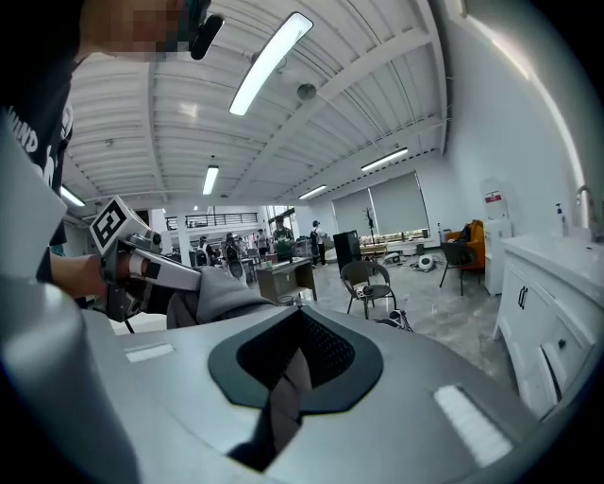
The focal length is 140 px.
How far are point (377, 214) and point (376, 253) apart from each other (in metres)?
1.297

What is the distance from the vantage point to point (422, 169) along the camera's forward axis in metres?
3.221

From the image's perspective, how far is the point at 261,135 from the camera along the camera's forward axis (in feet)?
6.778

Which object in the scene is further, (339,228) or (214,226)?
(339,228)

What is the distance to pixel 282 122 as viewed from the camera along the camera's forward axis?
1.868m

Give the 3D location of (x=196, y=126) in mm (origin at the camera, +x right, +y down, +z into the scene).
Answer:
(-1502, -1562, 1408)

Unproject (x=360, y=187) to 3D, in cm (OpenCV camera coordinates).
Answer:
(185.1, -161.9, 433.4)

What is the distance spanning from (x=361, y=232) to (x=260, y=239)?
10.436 ft

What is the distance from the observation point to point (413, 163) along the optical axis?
3.331m

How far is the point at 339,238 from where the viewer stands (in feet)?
9.960

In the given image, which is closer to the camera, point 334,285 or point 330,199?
point 334,285

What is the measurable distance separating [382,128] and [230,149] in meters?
2.953

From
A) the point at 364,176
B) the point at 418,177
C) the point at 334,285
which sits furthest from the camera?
the point at 364,176

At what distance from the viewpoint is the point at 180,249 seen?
312.3cm

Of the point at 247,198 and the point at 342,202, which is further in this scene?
the point at 342,202

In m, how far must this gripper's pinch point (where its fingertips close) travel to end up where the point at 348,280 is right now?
1.668

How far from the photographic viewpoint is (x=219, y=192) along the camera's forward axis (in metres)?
3.671

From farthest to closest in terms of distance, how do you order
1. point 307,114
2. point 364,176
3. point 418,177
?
point 364,176 > point 418,177 > point 307,114

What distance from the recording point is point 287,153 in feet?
8.882

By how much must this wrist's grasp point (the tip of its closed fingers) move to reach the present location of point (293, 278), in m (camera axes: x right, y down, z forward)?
(-0.156, 0.656, 2.276)

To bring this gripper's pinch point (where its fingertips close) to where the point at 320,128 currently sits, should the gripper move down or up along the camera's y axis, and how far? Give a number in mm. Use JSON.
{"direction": "up", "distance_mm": 1958}

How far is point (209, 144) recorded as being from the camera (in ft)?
6.082

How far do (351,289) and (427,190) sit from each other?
13.520 ft

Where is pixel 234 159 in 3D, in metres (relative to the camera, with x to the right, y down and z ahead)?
(-1.389, -1.568, 2.493)

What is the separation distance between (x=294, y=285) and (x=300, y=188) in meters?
3.177

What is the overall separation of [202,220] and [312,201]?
352.0cm

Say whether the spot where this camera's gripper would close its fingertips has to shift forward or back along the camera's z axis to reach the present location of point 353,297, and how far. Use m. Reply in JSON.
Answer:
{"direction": "forward", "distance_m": 1.229}
